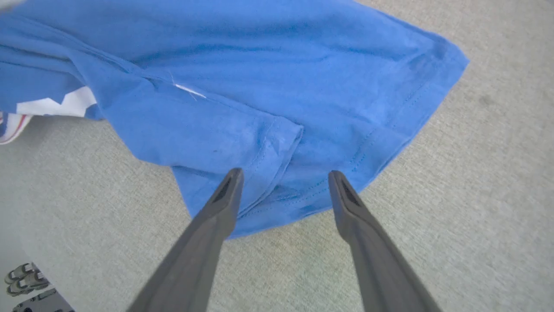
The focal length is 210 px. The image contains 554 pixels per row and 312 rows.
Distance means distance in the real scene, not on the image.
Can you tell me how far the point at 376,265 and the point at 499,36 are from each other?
22.8cm

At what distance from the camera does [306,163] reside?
14.7 centimetres

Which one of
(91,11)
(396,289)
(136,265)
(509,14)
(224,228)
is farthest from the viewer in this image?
(509,14)

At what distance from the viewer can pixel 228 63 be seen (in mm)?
161

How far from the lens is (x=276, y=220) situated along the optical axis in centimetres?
14.1

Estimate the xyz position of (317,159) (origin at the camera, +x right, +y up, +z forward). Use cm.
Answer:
(2.8, -0.3, 14.6)

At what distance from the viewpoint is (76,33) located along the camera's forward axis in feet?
0.432

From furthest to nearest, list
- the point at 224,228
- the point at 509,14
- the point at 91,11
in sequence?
the point at 509,14, the point at 91,11, the point at 224,228

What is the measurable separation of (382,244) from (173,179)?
0.143 meters

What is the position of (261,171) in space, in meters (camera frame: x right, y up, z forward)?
(-0.010, -0.011, 0.137)

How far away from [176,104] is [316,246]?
139mm

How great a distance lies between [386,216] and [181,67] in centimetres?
18.1

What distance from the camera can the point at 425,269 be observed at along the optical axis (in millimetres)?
131

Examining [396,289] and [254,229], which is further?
[254,229]

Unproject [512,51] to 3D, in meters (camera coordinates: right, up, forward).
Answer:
(0.190, 0.084, 0.163)

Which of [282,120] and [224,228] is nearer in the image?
[224,228]

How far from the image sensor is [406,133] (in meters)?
0.144

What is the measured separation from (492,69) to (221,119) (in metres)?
0.210

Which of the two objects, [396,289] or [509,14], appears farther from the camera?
[509,14]

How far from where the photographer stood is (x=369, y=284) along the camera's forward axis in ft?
0.207

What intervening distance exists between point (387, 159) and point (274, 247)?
0.094 meters

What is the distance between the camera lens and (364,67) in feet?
0.500

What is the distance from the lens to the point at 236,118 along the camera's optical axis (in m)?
0.151
